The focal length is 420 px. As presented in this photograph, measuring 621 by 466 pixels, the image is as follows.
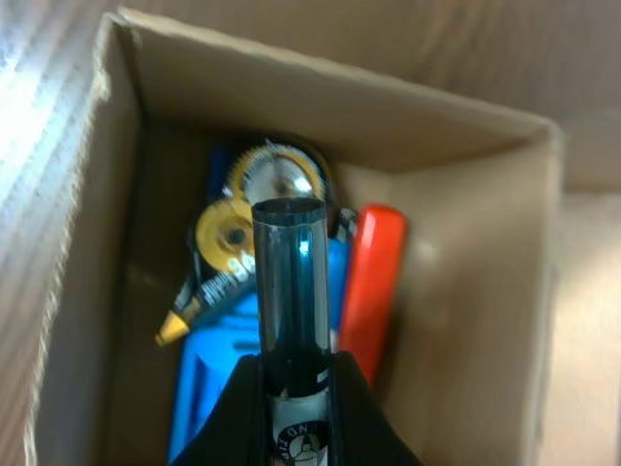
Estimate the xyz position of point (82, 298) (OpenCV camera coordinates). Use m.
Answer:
(-0.063, 0.018, 0.115)

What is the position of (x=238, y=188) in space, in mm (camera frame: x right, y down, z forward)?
(-28, -18, 166)

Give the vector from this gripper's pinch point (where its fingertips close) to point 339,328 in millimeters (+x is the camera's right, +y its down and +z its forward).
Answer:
(15, 8, 91)

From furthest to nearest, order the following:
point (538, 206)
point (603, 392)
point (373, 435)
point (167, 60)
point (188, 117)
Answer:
point (603, 392)
point (188, 117)
point (538, 206)
point (167, 60)
point (373, 435)

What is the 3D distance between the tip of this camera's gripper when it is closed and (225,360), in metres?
0.08

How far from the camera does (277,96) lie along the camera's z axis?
13.2cm

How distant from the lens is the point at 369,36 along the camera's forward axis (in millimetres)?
226

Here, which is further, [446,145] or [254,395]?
[446,145]

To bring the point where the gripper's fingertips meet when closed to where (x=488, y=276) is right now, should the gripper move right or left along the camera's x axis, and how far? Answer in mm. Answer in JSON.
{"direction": "right", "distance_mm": 68}

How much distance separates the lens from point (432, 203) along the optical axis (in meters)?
0.20

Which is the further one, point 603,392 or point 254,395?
point 603,392

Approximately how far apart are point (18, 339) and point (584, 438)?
0.962ft

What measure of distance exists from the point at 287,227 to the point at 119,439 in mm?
168

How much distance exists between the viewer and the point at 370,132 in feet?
0.52

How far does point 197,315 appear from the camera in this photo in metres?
0.15

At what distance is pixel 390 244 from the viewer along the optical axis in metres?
0.19

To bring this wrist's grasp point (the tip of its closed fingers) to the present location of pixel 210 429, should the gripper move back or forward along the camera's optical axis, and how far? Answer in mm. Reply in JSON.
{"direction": "back", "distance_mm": 33}

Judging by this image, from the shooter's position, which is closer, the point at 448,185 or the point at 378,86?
the point at 378,86

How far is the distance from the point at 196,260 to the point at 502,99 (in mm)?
210

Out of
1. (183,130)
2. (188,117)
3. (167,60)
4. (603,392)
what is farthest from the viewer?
(603,392)

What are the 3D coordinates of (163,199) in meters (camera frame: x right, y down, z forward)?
(-0.067, -0.015, 0.191)

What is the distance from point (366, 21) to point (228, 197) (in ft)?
0.43

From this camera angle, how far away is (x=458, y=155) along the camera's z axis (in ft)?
0.56

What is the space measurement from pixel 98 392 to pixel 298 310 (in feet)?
0.45

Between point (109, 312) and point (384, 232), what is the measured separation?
0.396 feet

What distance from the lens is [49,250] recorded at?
17.9 centimetres

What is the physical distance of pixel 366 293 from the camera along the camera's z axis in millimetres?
186
